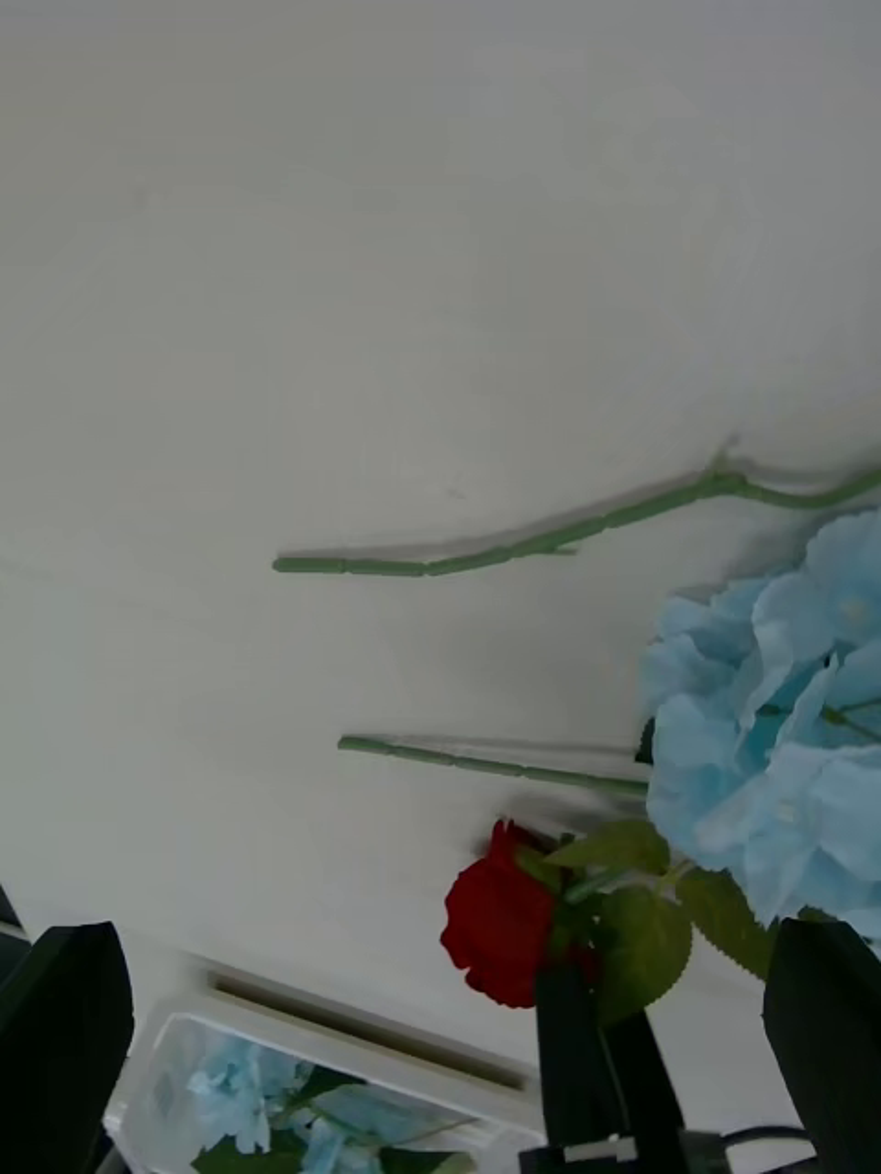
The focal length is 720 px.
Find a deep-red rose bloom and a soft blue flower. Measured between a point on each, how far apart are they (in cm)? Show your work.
Deep-red rose bloom: pixel (496, 923), depth ≈ 32.7 cm
Soft blue flower: pixel (735, 694), depth ≈ 21.6 cm
Gap across the image ≈ 13.6 cm
Depth gap = 32.7 − 21.6 = 11.1 cm
Straight-line distance = √(gap across the image² + depth gap²) = √(13.6² + 11.1²) = 17.6 cm
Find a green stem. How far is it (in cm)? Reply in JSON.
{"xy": [714, 483], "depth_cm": 21.7}
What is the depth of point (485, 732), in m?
0.323
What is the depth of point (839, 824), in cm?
18.0
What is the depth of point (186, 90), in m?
0.183
